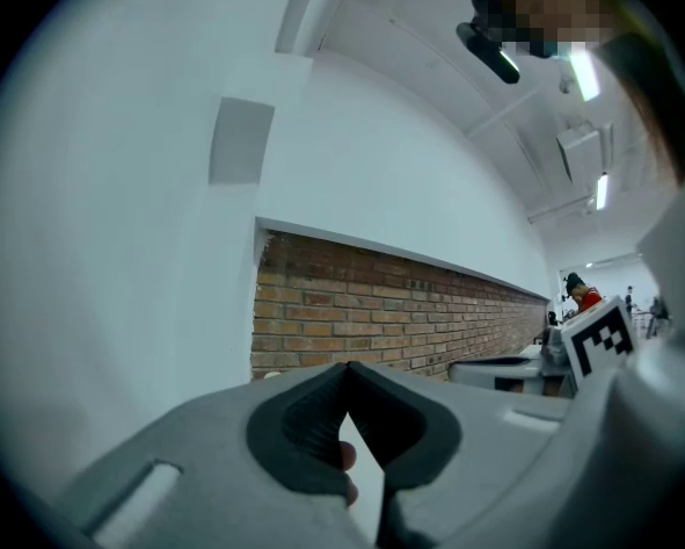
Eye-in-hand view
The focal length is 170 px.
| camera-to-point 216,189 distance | 15 inches |
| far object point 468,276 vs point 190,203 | point 468,276 |
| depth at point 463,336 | 38 inches |
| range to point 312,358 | 24 inches |
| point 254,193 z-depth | 17 inches |
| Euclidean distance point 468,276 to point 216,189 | 57 inches |
